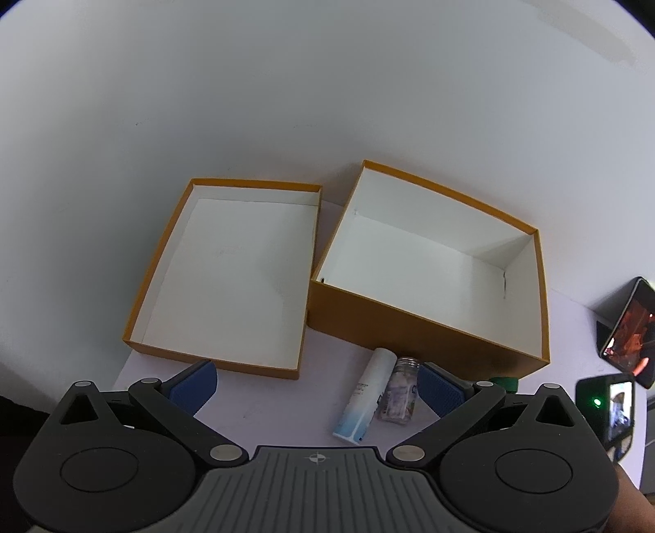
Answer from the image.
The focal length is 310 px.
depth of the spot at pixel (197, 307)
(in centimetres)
41.3 centimetres
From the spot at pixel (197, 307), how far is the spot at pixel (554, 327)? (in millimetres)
593 millimetres
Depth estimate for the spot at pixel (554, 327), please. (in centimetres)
42.9 centimetres
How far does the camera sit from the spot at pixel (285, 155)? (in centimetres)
50.3 centimetres
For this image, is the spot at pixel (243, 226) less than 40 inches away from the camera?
yes
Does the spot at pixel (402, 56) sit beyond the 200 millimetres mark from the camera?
yes
